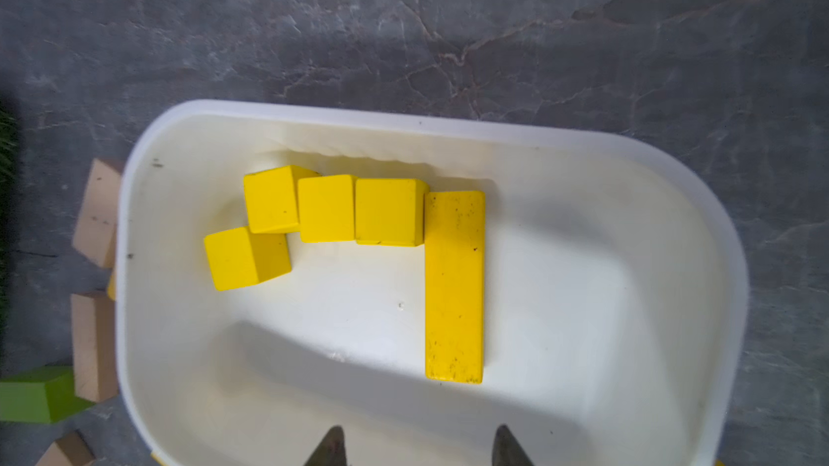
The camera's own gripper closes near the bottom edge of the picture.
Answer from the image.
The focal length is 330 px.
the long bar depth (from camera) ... 167 millimeters
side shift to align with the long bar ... right 18 millimeters
